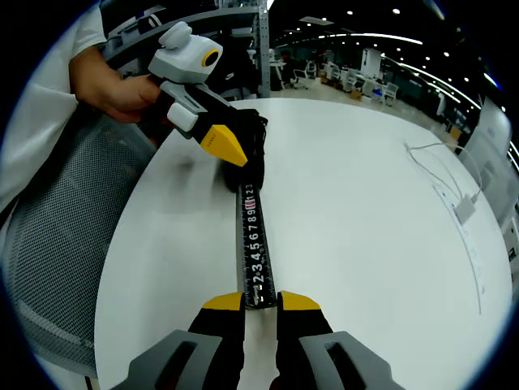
Q1. Find the true width of the tape measure. Give it in m. Digits only.
A1. 0.024

